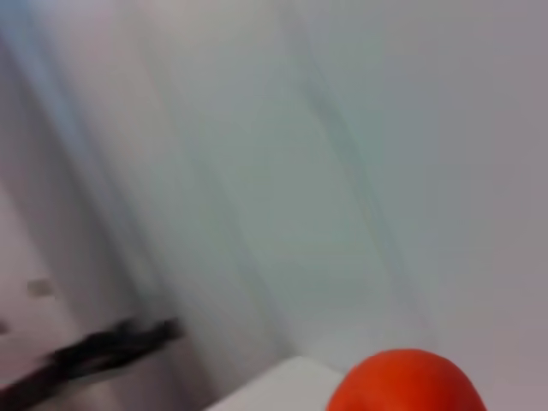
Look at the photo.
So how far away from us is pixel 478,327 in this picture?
I'd say 0.330 metres.
